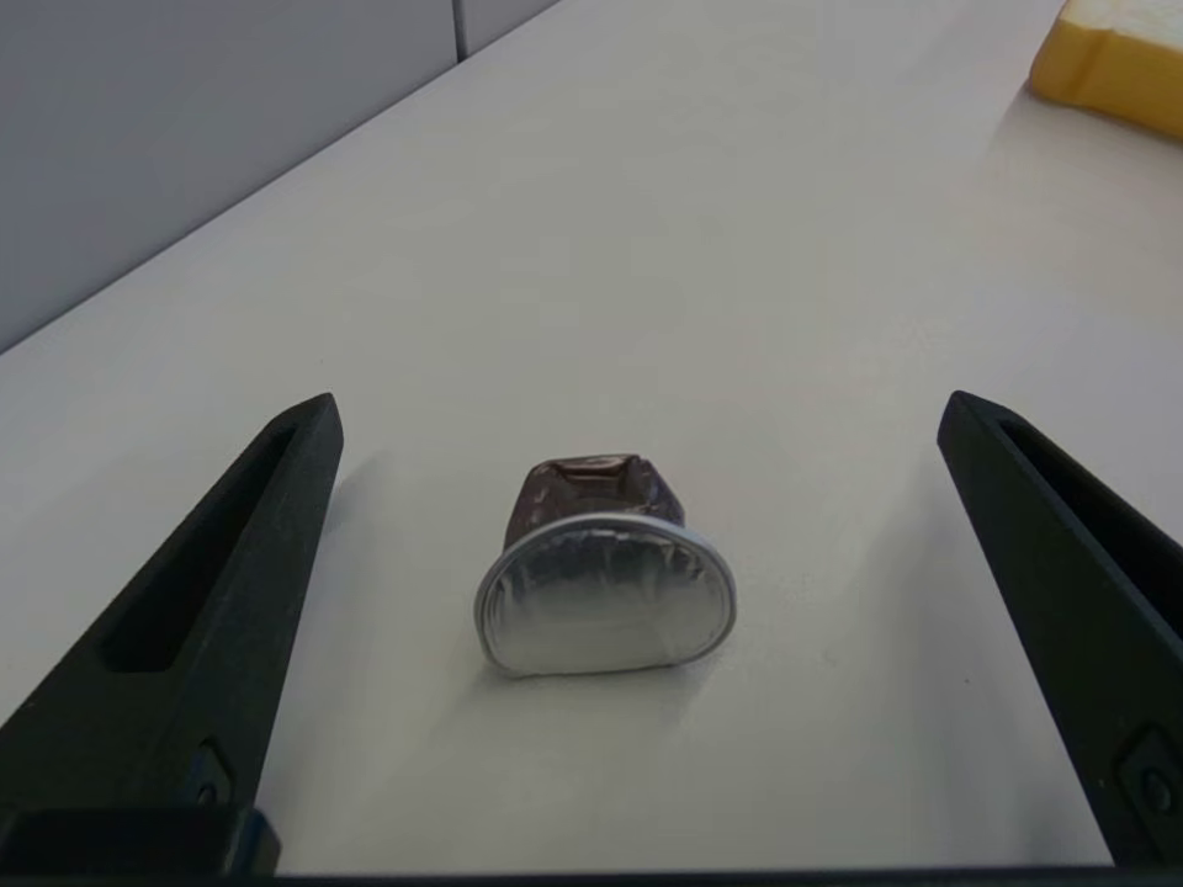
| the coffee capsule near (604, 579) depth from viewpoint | 11 cm |
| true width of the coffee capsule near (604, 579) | 3 cm |
